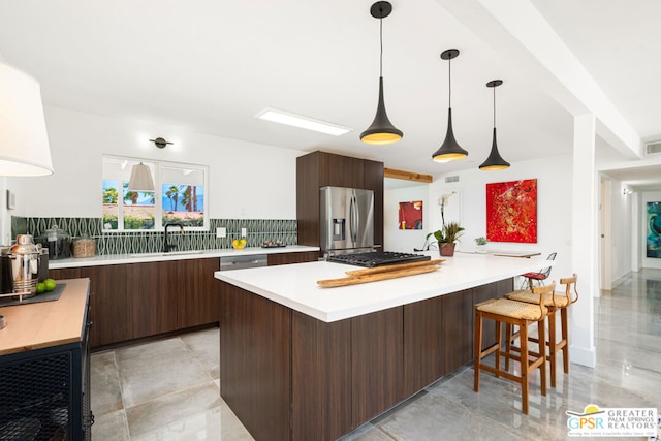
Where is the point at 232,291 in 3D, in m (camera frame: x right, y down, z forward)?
(-0.65, 0.48, 2.05)

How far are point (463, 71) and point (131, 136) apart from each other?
375 centimetres

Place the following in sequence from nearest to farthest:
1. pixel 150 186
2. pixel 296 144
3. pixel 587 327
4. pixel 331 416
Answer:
pixel 331 416 → pixel 587 327 → pixel 150 186 → pixel 296 144

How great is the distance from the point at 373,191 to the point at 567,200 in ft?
11.4

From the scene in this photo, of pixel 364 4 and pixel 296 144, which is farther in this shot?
pixel 296 144

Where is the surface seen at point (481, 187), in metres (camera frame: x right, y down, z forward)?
(3.29, -0.72, 6.67)

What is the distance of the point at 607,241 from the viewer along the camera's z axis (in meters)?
6.01

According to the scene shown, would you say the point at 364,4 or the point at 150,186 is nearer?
the point at 364,4

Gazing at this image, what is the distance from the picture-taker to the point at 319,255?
15.7ft

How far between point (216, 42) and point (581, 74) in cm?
289

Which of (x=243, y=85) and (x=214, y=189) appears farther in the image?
(x=214, y=189)

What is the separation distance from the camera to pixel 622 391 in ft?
7.62

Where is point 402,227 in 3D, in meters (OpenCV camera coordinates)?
(2.21, 0.22, 9.44)

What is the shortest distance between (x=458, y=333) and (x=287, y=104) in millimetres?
2713

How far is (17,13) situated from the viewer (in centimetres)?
183

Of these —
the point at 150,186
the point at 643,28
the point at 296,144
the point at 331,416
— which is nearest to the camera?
the point at 331,416

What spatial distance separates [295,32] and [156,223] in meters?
3.07

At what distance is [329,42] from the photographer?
214 cm

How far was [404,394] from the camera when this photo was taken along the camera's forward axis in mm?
2064

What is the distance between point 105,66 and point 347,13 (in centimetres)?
200

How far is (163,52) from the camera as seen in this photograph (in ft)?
7.43

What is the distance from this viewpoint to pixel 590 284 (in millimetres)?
2809

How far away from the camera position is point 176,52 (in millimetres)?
2266
